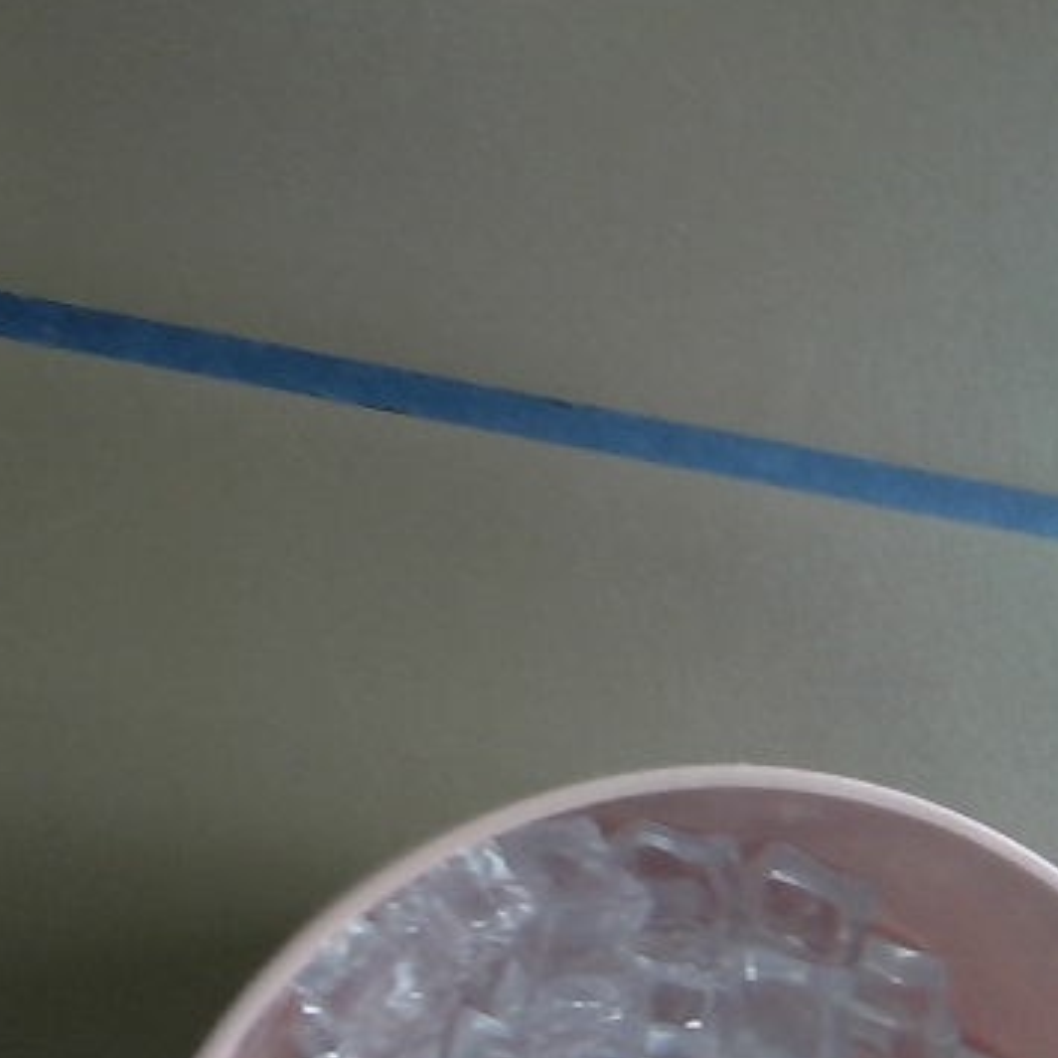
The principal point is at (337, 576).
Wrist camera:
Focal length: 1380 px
1. Taking the camera as the origin, where is the ice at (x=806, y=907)? Express it as x, y, z in cm along x right, y down, z forward.
(9.3, 6.6, 27.3)
